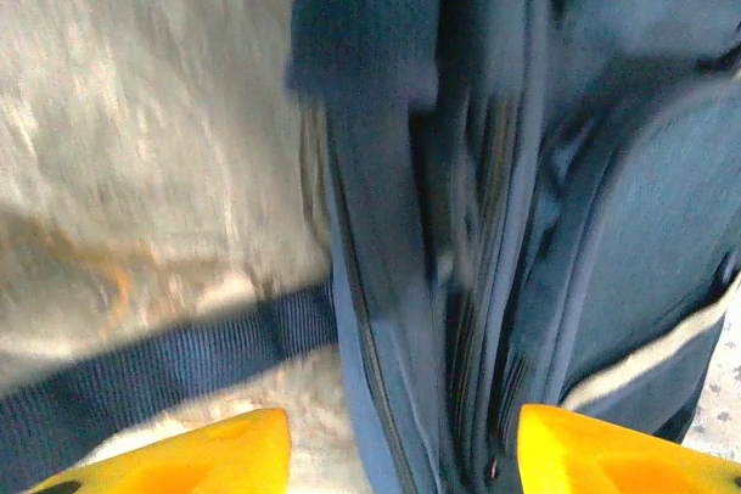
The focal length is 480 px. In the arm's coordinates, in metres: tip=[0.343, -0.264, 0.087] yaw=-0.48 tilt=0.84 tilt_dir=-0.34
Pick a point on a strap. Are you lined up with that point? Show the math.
Strap: pixel (55, 420)
Spot straight below the gripper: (229, 325)
Offset right in the picture ≈ -0.044 m
Offset up in the picture ≈ -0.008 m
Picture right, in the arm's axes = (cos(yaw), sin(yaw)) = (cos(-0.48), sin(-0.48)) = (0.887, -0.462)
Picture up, in the arm's axes = (-sin(yaw), cos(yaw)) = (0.462, 0.887)
Move = offset right × picture right + offset up × picture up = -0.044 × (0.887, -0.462) + (-0.008) × (0.462, 0.887) = (-0.043, 0.013) m
Target = tip + move = (0.343, -0.264) + (-0.043, 0.013) = (0.300, -0.251) m
Length of the move = √((-0.043)² + 0.013²) = 0.045 m
Lined up (within 0.02 m)? 0.045 ≥ 0.02, so no
